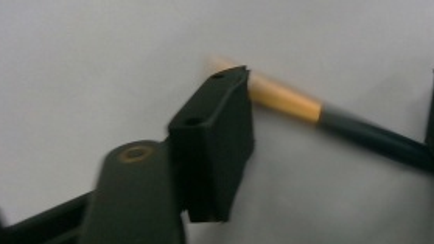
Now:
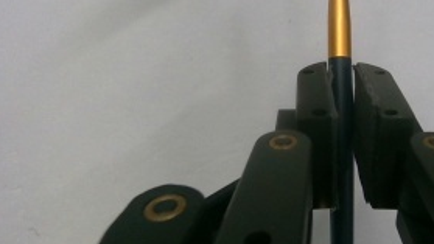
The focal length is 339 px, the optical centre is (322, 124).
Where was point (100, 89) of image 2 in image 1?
[62, 42]
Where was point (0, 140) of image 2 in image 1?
out of view
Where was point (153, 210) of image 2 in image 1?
on the gripper
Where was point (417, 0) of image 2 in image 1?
out of view
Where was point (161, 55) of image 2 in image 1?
out of view
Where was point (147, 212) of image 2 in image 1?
on the gripper
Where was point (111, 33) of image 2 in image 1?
out of view
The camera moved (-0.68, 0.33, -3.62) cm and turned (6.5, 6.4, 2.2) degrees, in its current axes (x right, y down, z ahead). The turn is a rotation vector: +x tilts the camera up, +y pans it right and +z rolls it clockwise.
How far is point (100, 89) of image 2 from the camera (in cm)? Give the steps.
Same point in image 1: (62, 42)
Lens distortion: small
With the camera's turn undone = (62, 42) rotated by (-6.5, -6.4, -2.2) degrees = (0, 87)
Parallax in x = 0 - 100 = -100 px
Pixels from centre = 0 - 322 = -322 px
Depth = (focal length * move right - pixels from centre * move ahead) / parallax = (339 * (-0.68) - (-322) * (-3.62)) / (-100) = (-230.52 - 1165.64) / (-100) = -1396.16 / (-100) = 14.0 cm
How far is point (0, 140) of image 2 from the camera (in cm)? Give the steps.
Same point in image 1: out of view, so can't triangulate
Estimated depth: about 12.9 cm
